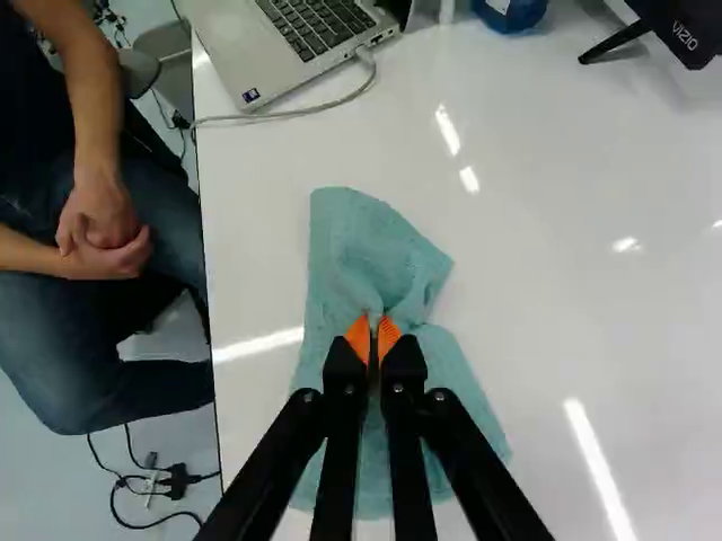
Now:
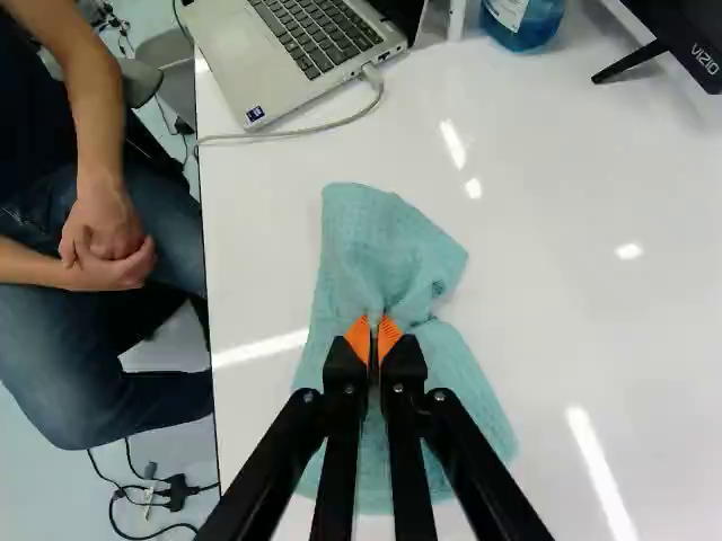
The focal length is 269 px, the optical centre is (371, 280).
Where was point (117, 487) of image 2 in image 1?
[118, 477]
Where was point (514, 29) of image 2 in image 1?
[503, 12]
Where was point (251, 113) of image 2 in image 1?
[246, 94]
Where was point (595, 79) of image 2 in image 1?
[582, 60]
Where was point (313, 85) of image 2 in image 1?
[307, 67]
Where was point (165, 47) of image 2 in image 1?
[161, 41]
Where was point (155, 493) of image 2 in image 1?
[156, 482]
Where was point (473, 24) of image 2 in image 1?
[464, 7]
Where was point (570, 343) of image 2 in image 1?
[553, 307]
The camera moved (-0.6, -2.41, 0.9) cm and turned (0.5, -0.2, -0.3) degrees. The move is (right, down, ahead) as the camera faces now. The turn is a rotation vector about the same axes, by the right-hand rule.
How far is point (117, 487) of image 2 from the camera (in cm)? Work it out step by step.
In image 1: (118, 477)
Lens distortion: too large to triangulate
Depth ≈ 93.4 cm
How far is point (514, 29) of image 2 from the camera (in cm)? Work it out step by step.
In image 1: (503, 12)
Lens distortion: too large to triangulate
Depth ≈ 28.6 cm
